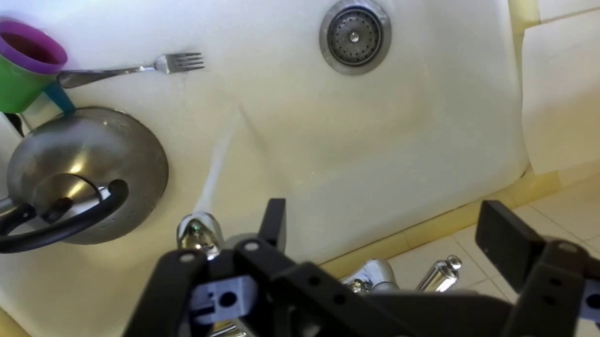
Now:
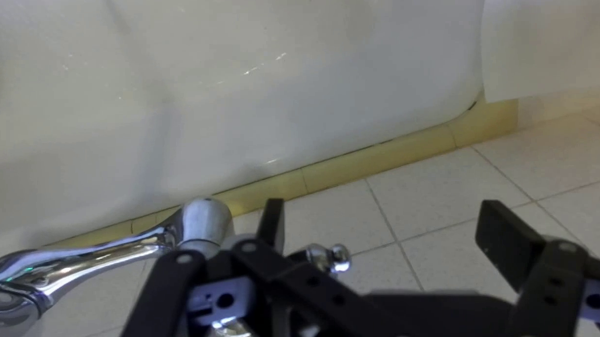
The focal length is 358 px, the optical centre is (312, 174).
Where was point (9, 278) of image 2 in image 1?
hidden
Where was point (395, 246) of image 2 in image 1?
[488, 281]
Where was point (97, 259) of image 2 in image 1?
hidden
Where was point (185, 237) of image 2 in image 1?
[375, 280]
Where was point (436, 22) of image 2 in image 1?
[485, 119]
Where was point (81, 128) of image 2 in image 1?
[227, 215]
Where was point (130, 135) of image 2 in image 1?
hidden
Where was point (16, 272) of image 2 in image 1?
hidden
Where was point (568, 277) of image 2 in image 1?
on the gripper
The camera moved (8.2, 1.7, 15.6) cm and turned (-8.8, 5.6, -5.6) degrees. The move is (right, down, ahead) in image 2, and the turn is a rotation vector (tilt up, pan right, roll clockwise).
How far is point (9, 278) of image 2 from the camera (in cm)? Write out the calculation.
In image 1: hidden, so can't triangulate
Depth by eye ≈ 18.7 cm
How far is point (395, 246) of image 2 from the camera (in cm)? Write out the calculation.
In image 1: (488, 281)
Lens distortion: small
Without the rotation = (488, 281) rotated by (8.8, -5.6, 5.6) degrees = (433, 234)
Parallax in x = 433 - 395 = 38 px
Pixels from centre = 433 - 312 = 121 px
Depth = (focal length × move right - pixels from centre × move ahead) / parallax = (358 × 8.2 - 121 × 15.6) / 38 = (2935.6 - 1887.6) / 38 = 1048 / 38 = 27.6 cm
